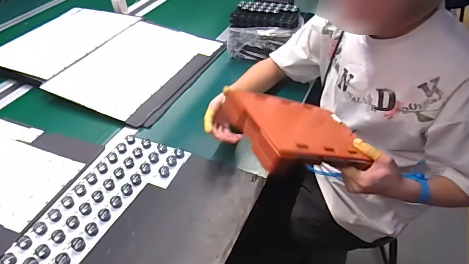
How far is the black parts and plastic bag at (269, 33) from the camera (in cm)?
101.1
